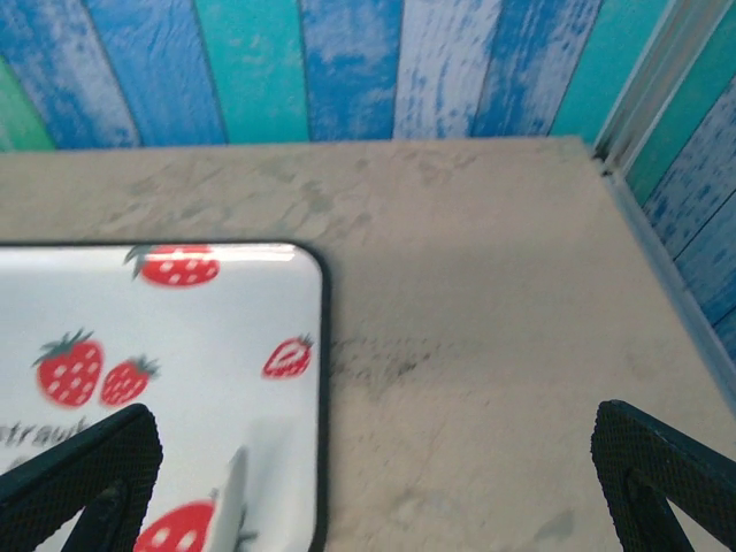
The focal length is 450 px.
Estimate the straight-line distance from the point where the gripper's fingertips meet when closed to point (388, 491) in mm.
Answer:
230

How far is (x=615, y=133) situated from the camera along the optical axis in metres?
0.522

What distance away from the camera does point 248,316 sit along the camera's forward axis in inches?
14.49

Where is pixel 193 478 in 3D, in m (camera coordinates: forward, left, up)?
(0.296, 0.115, -0.136)

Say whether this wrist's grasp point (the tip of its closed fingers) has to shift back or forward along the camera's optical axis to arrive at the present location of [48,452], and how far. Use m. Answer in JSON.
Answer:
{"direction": "back", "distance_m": 0.024}

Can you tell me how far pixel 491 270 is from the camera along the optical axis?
0.405 m

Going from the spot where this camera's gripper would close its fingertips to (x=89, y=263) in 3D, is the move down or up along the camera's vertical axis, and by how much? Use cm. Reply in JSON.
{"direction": "up", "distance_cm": 4.1}

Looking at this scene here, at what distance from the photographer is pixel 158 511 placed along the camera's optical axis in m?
0.284

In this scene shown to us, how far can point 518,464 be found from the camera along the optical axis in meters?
0.309

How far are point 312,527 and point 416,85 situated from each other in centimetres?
41.9

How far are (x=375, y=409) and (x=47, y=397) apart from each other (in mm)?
239

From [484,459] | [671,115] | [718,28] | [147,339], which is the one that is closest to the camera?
[484,459]

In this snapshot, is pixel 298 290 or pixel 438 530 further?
pixel 298 290

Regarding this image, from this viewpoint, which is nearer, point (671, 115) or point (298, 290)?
point (298, 290)

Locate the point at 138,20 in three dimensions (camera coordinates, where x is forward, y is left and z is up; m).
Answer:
(0.408, 0.210, 0.232)

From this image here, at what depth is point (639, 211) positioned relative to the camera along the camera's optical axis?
1.644 feet

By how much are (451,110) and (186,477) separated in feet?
1.430

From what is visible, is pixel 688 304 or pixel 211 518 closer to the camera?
pixel 211 518

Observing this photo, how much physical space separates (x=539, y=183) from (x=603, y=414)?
1.393ft

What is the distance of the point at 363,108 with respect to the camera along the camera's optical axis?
0.494 m

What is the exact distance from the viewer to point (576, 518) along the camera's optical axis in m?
0.290

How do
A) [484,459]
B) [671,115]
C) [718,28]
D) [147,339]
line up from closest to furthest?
[484,459] < [147,339] < [718,28] < [671,115]

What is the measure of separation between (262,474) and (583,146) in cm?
47.6

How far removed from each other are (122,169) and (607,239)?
1.631 feet

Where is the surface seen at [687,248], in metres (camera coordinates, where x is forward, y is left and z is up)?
(0.452, -0.324, 0.025)

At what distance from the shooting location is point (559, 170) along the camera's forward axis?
0.488 meters

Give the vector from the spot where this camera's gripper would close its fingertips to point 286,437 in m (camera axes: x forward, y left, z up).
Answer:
(0.217, 0.058, -0.081)
